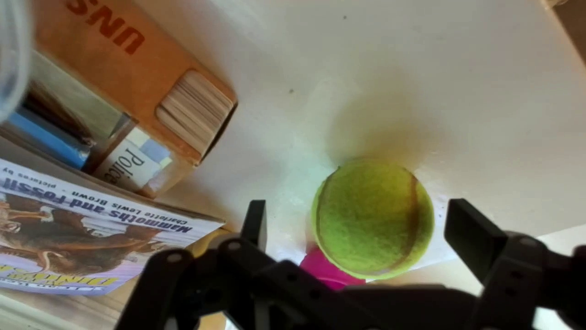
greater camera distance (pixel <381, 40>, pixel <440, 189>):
pixel <440, 189>
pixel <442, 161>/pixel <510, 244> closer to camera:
pixel <510, 244>
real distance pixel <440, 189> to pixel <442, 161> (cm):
2.4
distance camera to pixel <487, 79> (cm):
14.8
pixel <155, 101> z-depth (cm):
14.6
